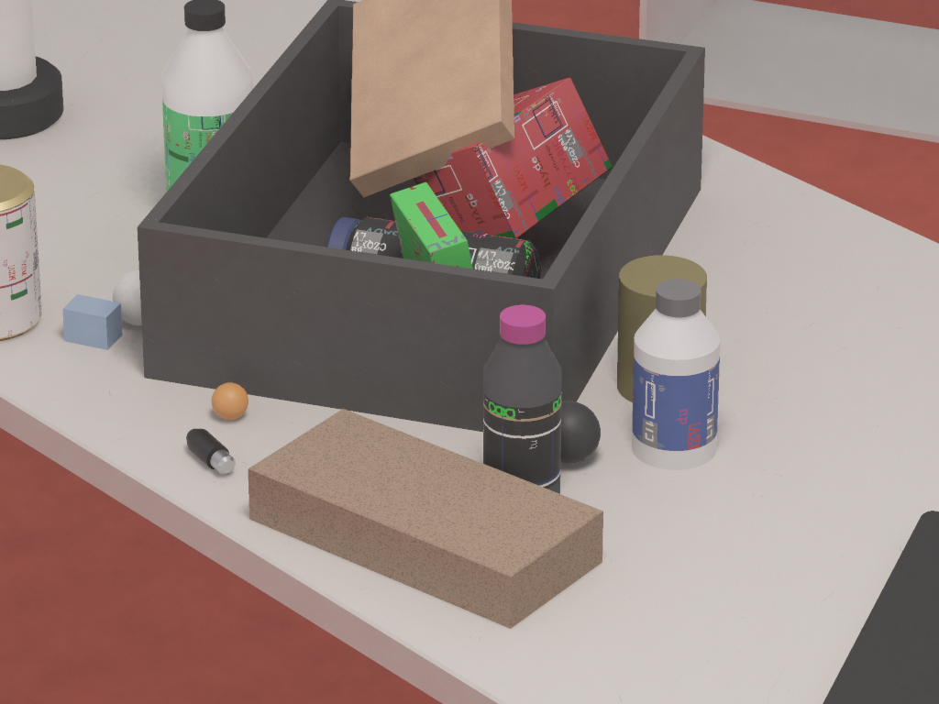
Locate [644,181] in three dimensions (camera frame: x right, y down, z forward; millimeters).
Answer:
(126, -123, 2903)

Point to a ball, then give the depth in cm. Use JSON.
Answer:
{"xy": [578, 433], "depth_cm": 270.6}

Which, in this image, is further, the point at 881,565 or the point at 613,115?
the point at 613,115

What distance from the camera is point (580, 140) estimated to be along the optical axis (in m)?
2.952

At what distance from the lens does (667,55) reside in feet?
9.941

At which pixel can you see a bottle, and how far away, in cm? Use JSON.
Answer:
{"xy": [523, 401], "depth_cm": 263.5}

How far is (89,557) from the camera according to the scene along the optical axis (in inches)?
149.32

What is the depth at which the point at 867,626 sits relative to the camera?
2535 millimetres

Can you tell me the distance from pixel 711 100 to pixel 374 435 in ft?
6.604

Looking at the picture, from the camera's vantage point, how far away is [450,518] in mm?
2595

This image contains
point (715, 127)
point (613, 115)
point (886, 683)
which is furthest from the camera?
point (715, 127)

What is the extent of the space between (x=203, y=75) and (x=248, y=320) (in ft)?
0.804

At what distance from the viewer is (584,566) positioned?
260.5 cm

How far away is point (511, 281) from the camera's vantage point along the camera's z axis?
8.880 ft

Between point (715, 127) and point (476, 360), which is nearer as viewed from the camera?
point (476, 360)

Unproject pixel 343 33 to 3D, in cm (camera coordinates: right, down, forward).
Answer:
(-9.7, -24.6, 310.7)

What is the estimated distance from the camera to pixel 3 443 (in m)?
3.977

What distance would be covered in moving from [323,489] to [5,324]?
359mm

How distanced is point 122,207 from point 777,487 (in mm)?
625
